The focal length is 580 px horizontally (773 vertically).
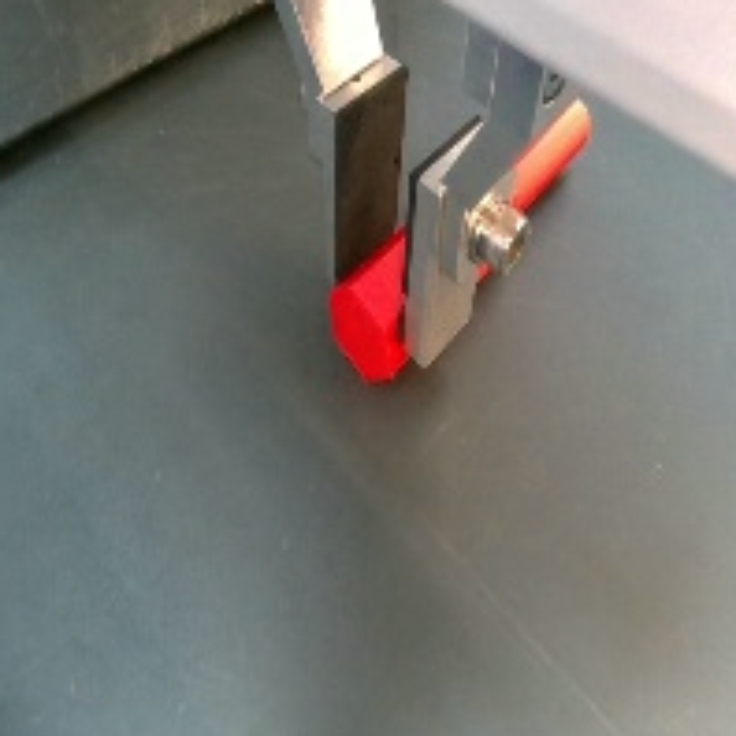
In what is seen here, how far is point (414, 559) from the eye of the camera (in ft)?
0.43

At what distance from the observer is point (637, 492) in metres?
0.14

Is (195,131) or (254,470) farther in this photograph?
(195,131)

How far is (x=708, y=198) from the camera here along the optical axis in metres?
0.20

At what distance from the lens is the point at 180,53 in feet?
0.72

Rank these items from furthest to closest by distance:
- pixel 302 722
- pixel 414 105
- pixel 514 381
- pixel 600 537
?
pixel 414 105 > pixel 514 381 > pixel 600 537 > pixel 302 722

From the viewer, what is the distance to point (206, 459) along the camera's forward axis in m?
0.14

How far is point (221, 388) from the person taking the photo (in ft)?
0.49

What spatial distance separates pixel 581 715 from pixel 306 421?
0.260 ft

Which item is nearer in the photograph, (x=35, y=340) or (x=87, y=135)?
(x=35, y=340)

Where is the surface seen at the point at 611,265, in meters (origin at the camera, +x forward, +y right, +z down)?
(0.180, 0.074, -0.023)

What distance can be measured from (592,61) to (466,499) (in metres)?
0.09

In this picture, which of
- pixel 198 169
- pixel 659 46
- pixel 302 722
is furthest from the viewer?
pixel 198 169

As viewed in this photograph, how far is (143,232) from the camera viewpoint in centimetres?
17.5

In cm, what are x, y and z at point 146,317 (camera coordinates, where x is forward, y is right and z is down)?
(16.0, -6.1, -1.0)

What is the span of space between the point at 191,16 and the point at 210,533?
14.8 centimetres

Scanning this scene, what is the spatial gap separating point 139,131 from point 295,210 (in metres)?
0.06

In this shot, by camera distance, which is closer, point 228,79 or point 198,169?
point 198,169

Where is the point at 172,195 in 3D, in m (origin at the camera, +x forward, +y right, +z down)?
(0.184, -0.061, -0.041)

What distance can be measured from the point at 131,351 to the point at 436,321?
0.265ft

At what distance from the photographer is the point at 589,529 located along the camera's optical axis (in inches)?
5.40

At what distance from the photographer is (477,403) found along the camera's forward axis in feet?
0.50

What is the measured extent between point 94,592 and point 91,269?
0.08 meters
